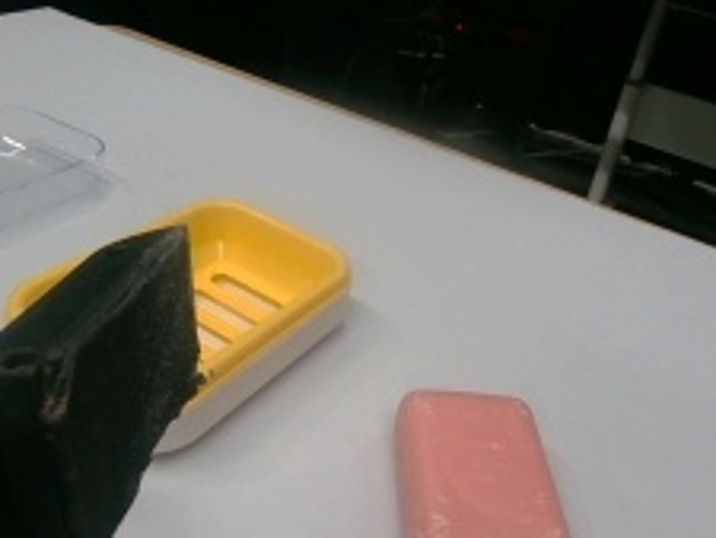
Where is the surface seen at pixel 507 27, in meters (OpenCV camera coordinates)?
(0.417, -0.673, 1.870)

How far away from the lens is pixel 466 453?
0.800 ft

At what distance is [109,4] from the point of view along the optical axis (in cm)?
154.6

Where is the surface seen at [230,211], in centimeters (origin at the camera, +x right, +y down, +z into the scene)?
(-6.3, -2.9, 35.0)

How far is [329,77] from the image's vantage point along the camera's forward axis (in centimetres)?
213.0

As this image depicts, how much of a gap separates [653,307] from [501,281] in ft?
0.29

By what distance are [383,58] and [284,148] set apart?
5.345 ft

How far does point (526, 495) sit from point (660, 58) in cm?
181.3

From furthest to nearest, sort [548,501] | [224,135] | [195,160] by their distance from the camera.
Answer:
[224,135] → [195,160] → [548,501]

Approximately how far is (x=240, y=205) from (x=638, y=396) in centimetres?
21.5

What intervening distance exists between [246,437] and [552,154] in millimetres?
1873

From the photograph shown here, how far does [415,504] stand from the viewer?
9.11 inches

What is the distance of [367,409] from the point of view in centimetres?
29.7

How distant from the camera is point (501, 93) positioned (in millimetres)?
1962

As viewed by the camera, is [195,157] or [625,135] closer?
[195,157]

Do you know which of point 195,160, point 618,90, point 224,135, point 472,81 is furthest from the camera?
point 472,81

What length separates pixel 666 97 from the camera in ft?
5.52

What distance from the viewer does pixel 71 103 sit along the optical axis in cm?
51.9

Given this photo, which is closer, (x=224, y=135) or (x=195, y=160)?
(x=195, y=160)

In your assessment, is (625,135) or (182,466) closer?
(182,466)

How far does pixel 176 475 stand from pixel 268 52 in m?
2.05

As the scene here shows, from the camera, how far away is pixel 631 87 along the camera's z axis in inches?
64.37

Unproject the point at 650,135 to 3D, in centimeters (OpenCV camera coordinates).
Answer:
(76.5, -34.9, 174.7)
